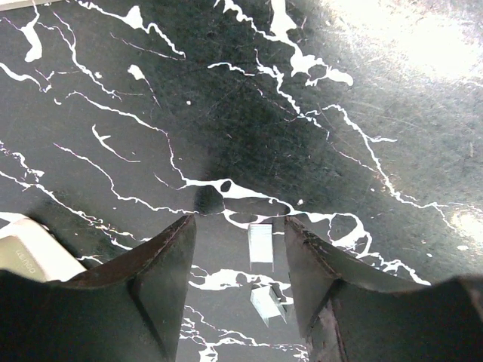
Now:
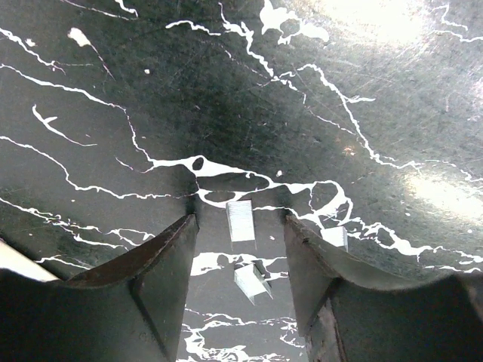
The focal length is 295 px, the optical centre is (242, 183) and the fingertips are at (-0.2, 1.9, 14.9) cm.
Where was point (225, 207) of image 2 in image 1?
[247, 228]
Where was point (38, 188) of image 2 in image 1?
[88, 195]
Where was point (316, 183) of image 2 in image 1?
[336, 215]
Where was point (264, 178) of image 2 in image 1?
[286, 205]
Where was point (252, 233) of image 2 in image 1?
[270, 256]
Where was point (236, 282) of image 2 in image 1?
[252, 302]
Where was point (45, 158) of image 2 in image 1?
[96, 170]
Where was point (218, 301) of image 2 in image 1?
[234, 318]
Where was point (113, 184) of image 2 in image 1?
[150, 197]
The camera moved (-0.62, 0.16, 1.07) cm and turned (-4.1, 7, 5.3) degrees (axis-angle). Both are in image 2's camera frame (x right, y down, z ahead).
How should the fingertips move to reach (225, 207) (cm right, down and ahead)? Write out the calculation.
In image 1: (247, 228)
Lens distortion: small
Without the rotation = (247, 228) rotated by (4.1, -7, -5.3) degrees = (214, 208)
Disparity in x = 214 - 225 = -11 px
Pixels from centre = 214 - 242 = -28 px
Depth = (focal length × move right - pixels from centre × move ahead) / disparity = (295 × (-0.62) - (-28) × 1.07) / (-11) = (-182.9 - (-29.96)) / (-11) = -152.94 / (-11) = 13.9 cm
Right of the camera = (x - centre x) × depth / focal length = (225 - 242) × 13.9 / 295 = -0.8 cm
Down from the camera = (y - centre y) × depth / focal length = (207 - 183) × 13.9 / 295 = 1.1 cm
Offset = (right, down, depth) - fingertips = (-0.8, 1.1, 13.9) - (-0.2, 1.9, 14.9) = (-0.6, -0.8, -1.0) cm
Would closing now pinch that exact spot? maybe
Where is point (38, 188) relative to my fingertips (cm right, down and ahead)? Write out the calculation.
In image 1: (88, 195)
Lens distortion: small
Without the rotation = (88, 195) rotated by (4.1, -7, -5.3) degrees = (40, 191)
Disparity in y = 191 - 188 = 3 px, too small to triangulate
Depth by eye ≈ 14.0 cm
Right of the camera = (x - centre x) × depth / focal length = (38 - 242) × 14.0 / 295 = -9.7 cm
Down from the camera = (y - centre y) × depth / focal length = (188 - 183) × 14.0 / 295 = 0.2 cm
Offset = (right, down, depth) - fingertips = (-9.7, 0.2, 14.0) - (-0.2, 1.9, 14.9) = (-9.5, -1.7, -0.9) cm
Would closing now pinch that exact spot? no
